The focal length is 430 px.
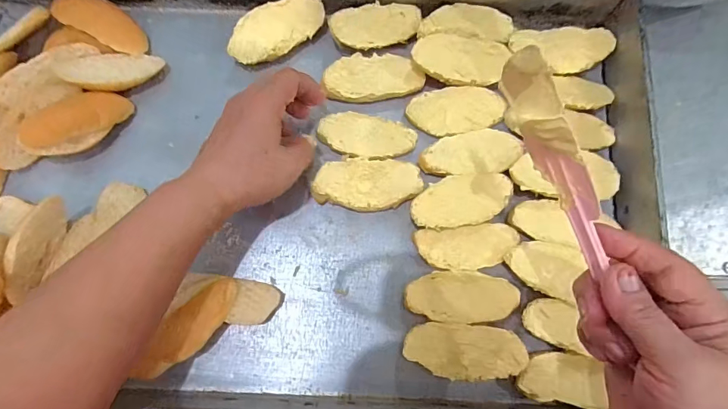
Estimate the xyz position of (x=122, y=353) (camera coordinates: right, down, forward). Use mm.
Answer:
(-142, 88, 244)

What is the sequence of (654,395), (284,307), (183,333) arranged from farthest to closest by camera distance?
(284,307) → (183,333) → (654,395)

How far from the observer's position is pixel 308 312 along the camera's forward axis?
36.0cm

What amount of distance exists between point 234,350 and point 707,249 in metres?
0.426

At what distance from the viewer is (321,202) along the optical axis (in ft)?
1.229

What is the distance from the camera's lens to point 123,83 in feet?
1.232

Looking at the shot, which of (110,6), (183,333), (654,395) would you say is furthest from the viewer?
(110,6)

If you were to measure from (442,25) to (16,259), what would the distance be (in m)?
0.400

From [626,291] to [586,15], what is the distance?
0.304m

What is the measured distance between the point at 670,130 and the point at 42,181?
1.912 ft

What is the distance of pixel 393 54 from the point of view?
410mm

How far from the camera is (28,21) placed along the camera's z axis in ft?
1.238

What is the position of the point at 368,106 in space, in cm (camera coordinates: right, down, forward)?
(0.3, -9.1, 40.1)

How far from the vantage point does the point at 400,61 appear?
0.407 metres

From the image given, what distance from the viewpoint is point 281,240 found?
37.2 centimetres

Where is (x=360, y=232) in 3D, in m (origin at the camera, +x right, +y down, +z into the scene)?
(-0.003, 0.025, 0.378)

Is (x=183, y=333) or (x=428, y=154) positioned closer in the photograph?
(x=183, y=333)

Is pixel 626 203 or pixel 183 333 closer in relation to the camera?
pixel 183 333

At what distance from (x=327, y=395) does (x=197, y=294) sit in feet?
0.434

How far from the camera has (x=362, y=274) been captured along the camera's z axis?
1.214 ft

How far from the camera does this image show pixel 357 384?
34.8cm

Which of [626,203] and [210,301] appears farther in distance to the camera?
[626,203]

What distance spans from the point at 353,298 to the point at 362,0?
27.3cm
